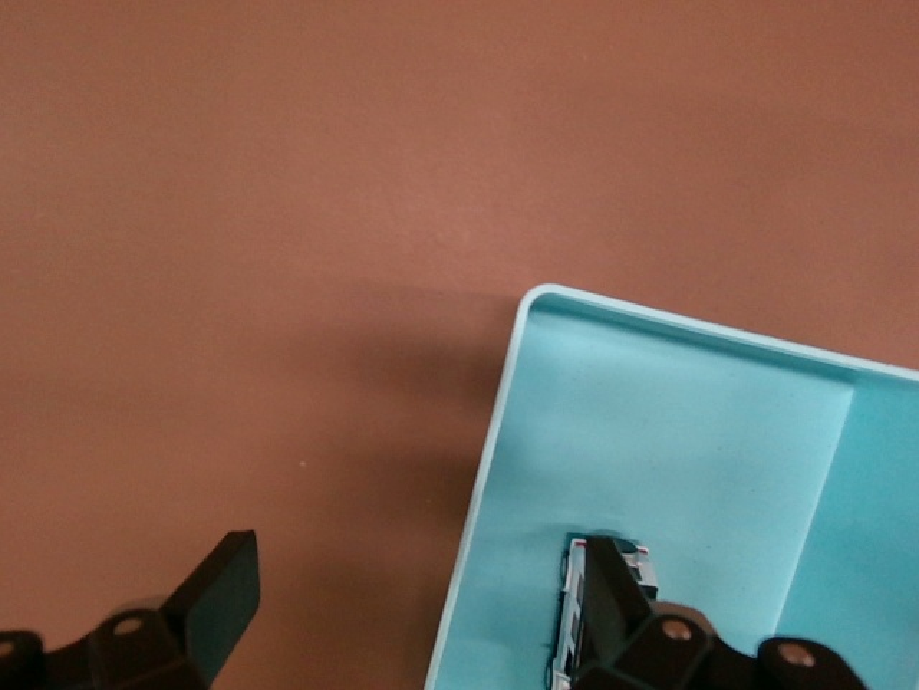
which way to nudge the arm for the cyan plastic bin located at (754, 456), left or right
Right, that's it.
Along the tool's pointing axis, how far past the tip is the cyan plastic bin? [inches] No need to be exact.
Still 8 inches.
